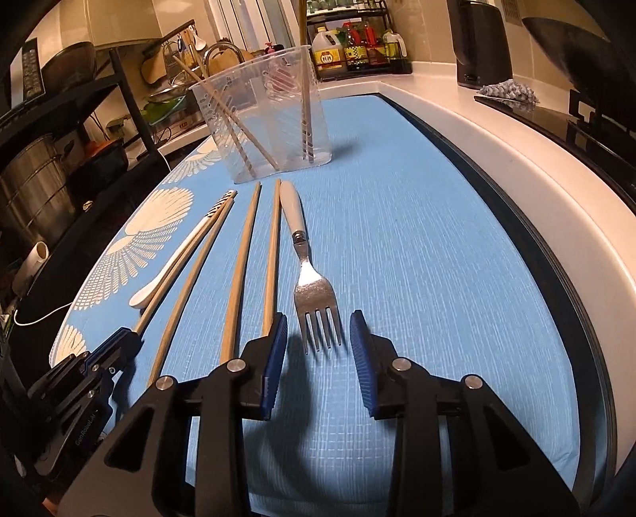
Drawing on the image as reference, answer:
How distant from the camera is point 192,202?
0.315 m

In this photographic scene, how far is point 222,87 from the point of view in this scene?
0.728 ft

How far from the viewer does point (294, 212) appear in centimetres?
21.5

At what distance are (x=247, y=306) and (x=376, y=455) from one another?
0.391 ft

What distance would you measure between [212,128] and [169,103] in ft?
3.538

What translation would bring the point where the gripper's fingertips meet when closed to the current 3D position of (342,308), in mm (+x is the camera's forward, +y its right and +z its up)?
(13, 14, 9)

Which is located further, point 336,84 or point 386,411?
point 336,84

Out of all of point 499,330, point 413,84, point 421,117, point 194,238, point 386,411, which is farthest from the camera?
point 413,84

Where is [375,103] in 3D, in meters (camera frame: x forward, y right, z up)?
(0.499, 0.143, 0.388)

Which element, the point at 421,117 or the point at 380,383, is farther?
the point at 421,117

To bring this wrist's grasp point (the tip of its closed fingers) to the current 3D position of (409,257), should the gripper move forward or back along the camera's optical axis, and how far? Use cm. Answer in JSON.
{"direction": "forward", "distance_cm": 2.6}

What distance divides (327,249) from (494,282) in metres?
0.120

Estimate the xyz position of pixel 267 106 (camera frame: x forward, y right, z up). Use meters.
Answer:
(0.245, -0.060, 0.183)

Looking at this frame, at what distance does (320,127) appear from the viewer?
0.267 metres

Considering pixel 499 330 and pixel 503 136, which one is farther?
pixel 503 136

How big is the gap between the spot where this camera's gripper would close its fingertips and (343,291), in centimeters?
3.1

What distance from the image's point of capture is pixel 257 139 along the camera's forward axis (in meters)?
0.277

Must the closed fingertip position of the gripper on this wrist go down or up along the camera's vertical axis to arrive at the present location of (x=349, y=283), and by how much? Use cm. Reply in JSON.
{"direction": "up", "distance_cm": 2.2}

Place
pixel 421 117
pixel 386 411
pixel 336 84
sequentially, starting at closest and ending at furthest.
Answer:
pixel 386 411, pixel 421 117, pixel 336 84

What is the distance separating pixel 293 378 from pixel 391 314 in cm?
6.4

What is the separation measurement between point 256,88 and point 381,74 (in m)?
0.908

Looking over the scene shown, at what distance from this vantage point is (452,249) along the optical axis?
14.9cm

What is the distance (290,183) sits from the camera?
0.871 ft

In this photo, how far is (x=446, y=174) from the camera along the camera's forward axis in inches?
8.40

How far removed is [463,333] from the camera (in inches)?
4.31

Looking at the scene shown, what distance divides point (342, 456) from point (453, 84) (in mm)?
746

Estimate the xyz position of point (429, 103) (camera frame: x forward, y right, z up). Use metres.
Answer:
(0.263, 0.157, 0.220)
